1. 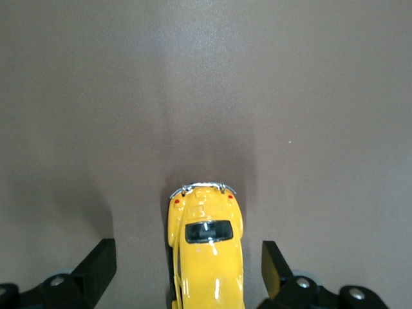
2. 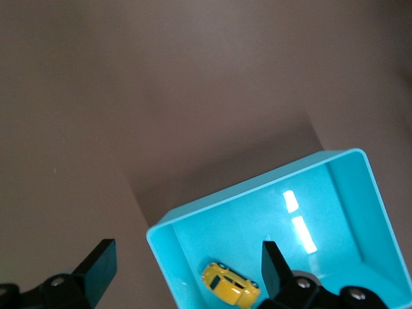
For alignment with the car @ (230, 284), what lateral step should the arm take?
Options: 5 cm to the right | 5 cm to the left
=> 5 cm to the right
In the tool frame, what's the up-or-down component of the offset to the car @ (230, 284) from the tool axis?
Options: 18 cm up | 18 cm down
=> 18 cm down
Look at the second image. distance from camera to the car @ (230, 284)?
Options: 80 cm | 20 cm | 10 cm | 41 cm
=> 41 cm
